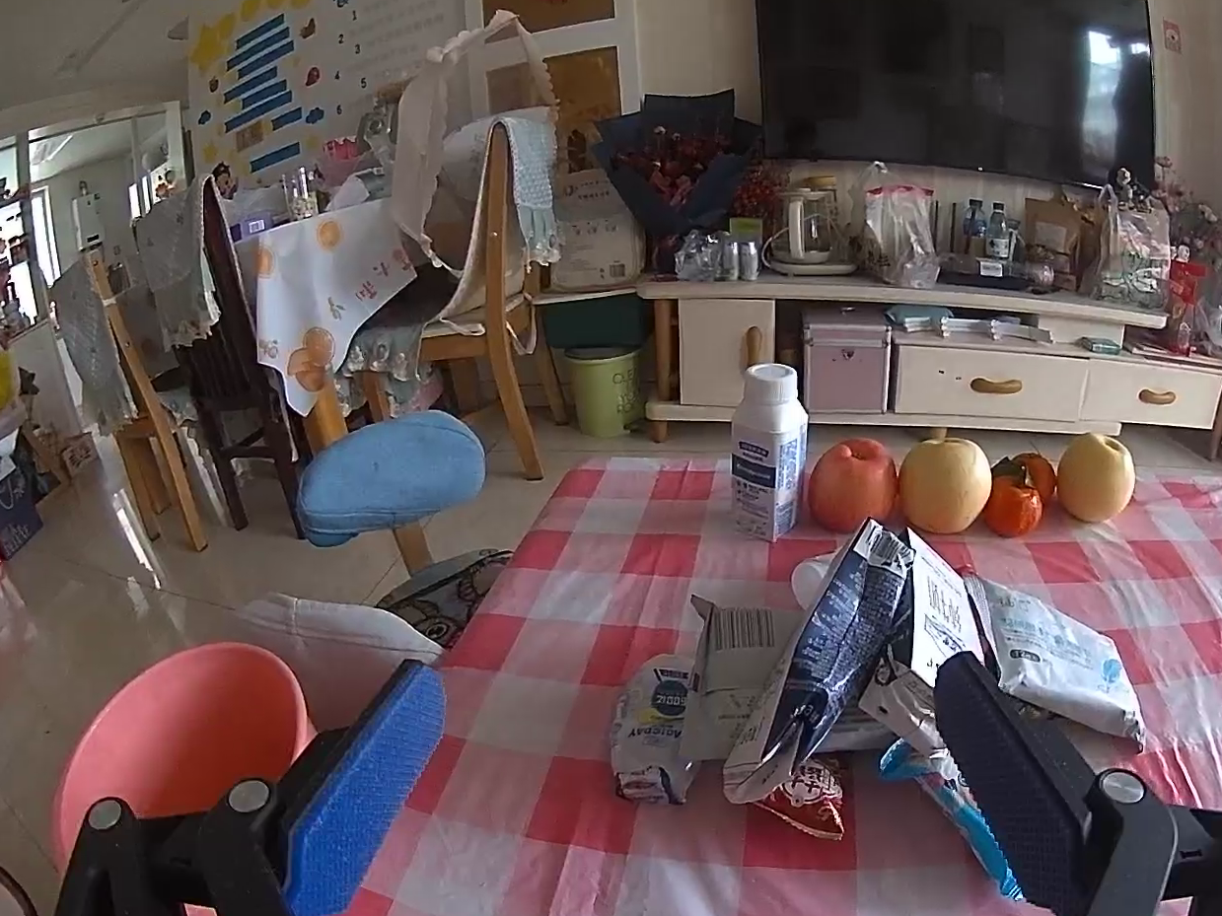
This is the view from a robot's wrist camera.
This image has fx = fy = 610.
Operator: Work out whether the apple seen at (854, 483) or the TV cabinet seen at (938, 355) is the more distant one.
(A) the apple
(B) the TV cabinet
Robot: (B) the TV cabinet
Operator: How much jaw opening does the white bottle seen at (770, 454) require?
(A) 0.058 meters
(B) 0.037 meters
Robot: (A) 0.058 meters
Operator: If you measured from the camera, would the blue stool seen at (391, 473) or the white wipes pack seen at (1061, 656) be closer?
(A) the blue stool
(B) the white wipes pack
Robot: (B) the white wipes pack
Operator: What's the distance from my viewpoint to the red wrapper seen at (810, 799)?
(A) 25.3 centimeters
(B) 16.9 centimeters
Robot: (A) 25.3 centimeters
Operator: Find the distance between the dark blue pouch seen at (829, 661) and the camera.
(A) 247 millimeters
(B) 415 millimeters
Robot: (A) 247 millimeters
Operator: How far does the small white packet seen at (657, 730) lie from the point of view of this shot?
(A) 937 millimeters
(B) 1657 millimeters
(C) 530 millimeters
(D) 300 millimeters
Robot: (D) 300 millimeters
